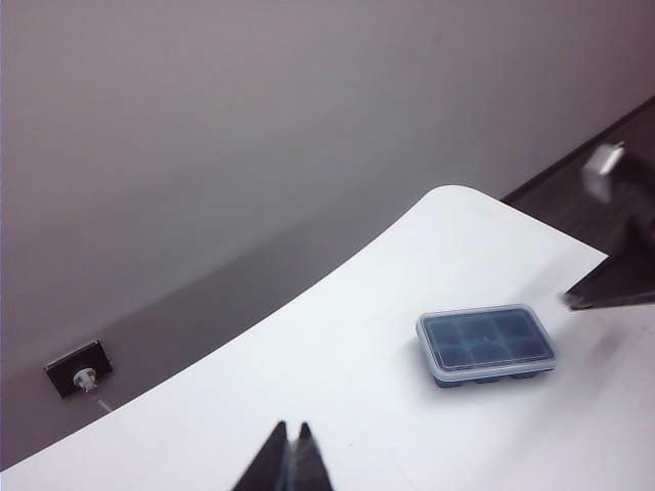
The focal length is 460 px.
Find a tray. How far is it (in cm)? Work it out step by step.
Pixel: (486, 349)
Opposite edges: (423, 352), (547, 335)
Apparent span = √((547 − 423)² + (352 − 335)²) = 125 px
Actual span ≈ 11.5 cm
Distance from the camera = focal length × actual span / apparent span = 460 × 11.5 / 125 = 42.3 cm
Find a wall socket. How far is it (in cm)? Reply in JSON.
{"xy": [74, 368], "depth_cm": 77.1}
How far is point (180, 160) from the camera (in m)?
0.695
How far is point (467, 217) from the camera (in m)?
0.608
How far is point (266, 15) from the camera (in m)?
0.667
